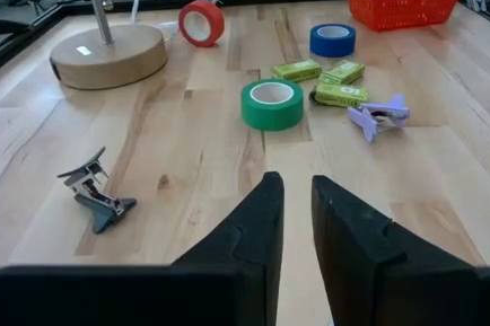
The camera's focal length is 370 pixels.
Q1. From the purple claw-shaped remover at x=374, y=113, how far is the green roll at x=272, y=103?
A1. about 0.109 meters

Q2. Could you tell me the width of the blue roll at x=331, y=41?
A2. about 0.064 meters

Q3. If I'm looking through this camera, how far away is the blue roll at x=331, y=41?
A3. about 0.518 meters

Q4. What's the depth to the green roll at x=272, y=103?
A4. about 0.388 meters

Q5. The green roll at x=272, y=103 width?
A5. about 0.067 meters

